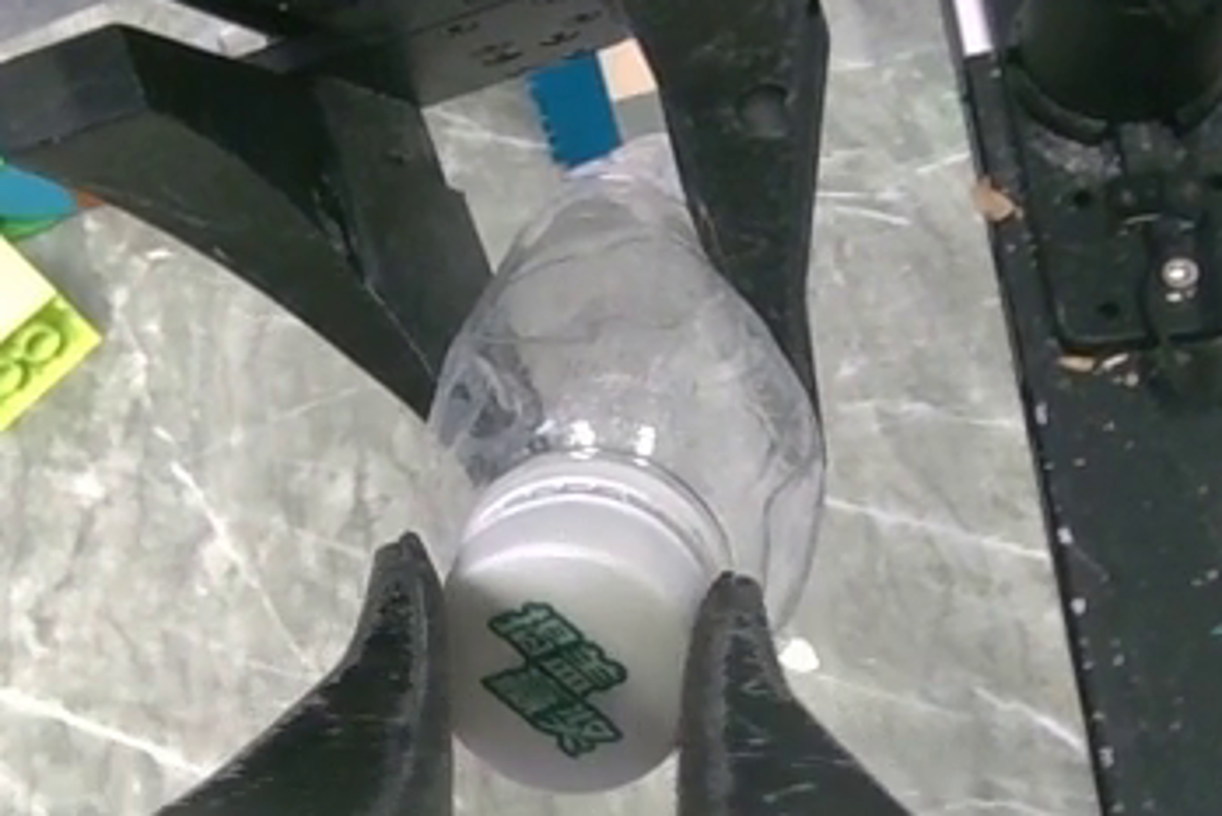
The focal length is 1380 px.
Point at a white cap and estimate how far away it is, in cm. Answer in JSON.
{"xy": [582, 572], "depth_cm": 13.8}
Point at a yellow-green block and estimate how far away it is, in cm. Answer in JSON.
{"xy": [15, 334], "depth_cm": 44.0}
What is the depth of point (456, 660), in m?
0.141
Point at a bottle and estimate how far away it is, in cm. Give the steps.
Position in the image: (621, 415)
Endpoints: (452, 476), (819, 453)
Span in pixels = √((819 - 452)² + (476 - 453)²) = 368 px
Actual span ≈ 4.8 cm
Distance from the camera = focal length · actual span / span in pixels = 1380 · 4.8 / 368 = 18.0 cm
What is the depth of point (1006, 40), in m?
0.451
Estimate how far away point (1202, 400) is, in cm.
39.1
